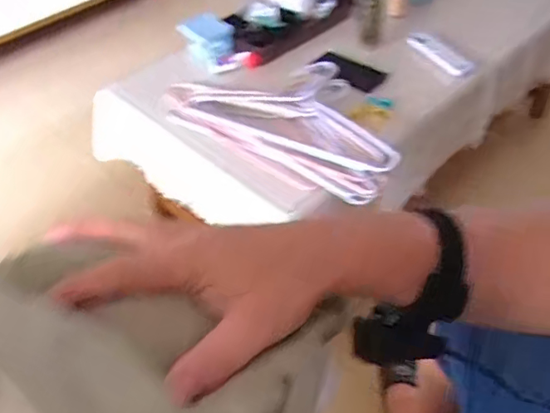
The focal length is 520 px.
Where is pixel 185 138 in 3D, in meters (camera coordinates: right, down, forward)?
(-0.164, -0.125, 0.951)

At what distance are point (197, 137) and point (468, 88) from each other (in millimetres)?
578

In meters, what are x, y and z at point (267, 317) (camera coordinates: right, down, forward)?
(-0.004, 0.064, 0.301)

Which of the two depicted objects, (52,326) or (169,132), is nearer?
(52,326)

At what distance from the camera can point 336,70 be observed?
3.147ft

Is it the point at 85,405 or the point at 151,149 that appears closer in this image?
the point at 85,405

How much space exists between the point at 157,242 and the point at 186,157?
0.654 m

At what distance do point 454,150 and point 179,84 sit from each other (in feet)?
2.168

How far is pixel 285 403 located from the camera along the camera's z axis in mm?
270

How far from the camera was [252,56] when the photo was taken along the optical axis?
106.0 centimetres

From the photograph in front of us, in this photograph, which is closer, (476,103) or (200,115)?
(200,115)

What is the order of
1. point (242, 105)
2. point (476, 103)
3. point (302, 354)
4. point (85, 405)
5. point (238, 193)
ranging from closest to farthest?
point (85, 405) < point (302, 354) < point (238, 193) < point (242, 105) < point (476, 103)

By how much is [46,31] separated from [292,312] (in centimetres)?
197.4

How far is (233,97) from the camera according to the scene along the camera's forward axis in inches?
39.59

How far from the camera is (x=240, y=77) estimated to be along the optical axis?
1.057m

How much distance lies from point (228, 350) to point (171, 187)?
0.804 m

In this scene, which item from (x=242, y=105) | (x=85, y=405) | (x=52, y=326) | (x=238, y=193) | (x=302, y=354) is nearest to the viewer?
(x=85, y=405)

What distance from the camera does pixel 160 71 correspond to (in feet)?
3.605

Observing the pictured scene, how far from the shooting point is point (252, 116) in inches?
38.49

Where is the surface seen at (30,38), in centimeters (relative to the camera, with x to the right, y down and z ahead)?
(-91.5, -62.8, 193.1)

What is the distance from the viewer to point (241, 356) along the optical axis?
28.1 cm

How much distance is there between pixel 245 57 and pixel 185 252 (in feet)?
2.660

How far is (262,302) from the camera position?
30.4 cm
